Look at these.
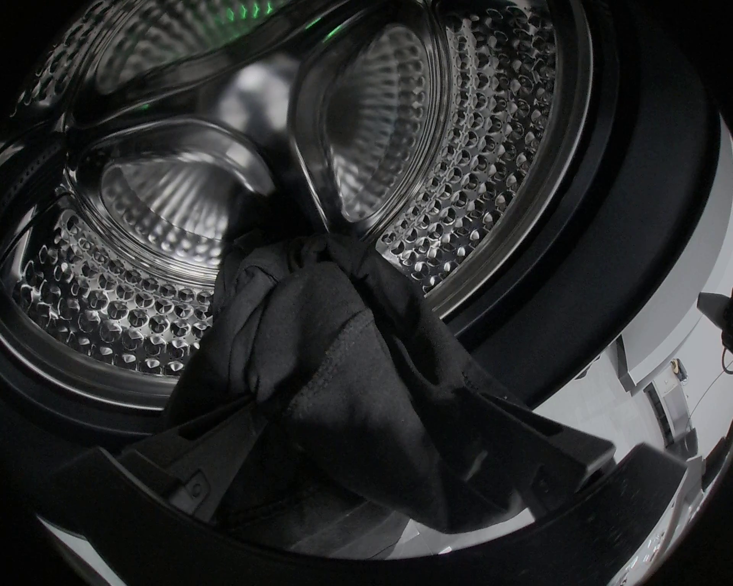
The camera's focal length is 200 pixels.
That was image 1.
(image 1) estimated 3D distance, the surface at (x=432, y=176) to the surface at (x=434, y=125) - 85 mm
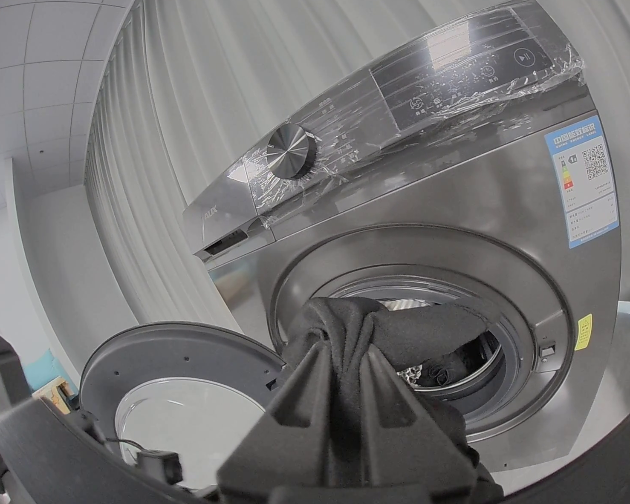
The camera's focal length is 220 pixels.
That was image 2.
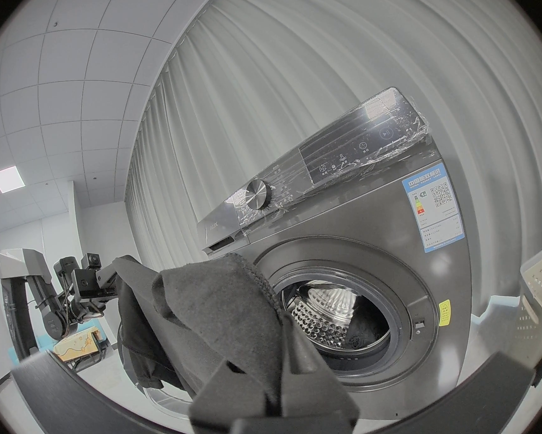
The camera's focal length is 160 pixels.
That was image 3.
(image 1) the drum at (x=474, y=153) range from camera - 209 mm
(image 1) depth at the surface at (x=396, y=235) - 308 mm
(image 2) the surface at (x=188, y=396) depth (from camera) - 303 mm
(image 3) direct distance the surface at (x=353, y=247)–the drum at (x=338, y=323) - 510 mm
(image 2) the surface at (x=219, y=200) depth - 322 mm
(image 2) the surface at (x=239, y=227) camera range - 306 mm
